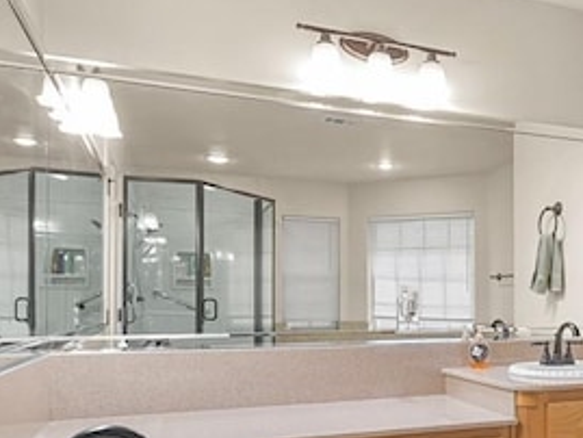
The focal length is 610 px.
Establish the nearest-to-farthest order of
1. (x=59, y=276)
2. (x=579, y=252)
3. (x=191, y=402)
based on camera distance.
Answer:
(x=59, y=276)
(x=191, y=402)
(x=579, y=252)

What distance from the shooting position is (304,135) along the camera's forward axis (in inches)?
91.6

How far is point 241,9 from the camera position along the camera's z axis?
232 centimetres

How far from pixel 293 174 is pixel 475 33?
94cm

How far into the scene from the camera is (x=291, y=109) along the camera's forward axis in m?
2.32

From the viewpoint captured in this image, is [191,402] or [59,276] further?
[191,402]

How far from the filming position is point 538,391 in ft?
5.62

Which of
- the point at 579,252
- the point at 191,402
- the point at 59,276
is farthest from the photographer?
the point at 579,252

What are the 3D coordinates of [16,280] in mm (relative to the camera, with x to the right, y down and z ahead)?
(-497, 128, 1321)

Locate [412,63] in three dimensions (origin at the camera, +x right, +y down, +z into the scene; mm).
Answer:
(479, -590, 2401)

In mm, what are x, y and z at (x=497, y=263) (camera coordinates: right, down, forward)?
(842, 176, 2400)

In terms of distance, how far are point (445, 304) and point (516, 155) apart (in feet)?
2.29

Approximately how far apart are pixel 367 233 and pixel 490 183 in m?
0.57

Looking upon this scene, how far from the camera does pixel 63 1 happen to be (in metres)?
2.19

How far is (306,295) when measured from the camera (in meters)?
2.23

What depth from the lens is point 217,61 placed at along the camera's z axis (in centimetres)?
227

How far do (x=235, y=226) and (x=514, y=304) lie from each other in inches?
45.2

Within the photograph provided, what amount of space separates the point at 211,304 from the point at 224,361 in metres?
0.19

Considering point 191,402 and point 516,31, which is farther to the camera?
point 516,31

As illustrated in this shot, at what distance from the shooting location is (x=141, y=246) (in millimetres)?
2188

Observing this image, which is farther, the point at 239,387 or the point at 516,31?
the point at 516,31

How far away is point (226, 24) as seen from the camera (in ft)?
7.54

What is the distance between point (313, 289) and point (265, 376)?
348mm
